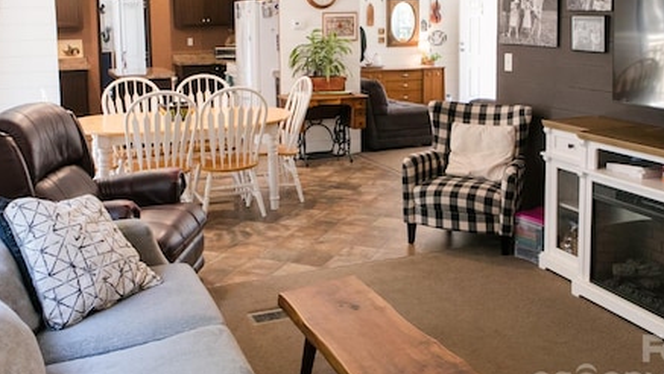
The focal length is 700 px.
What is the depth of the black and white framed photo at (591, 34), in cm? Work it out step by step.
Opposite edges: (588, 15), (588, 52)
Actual size ≈ 22.0 cm
Size in pixels = 52 - 15 = 37 px
Distance from the camera = focal length * actual size / size in pixels = 700 * 22.0 / 37 = 416.2 cm
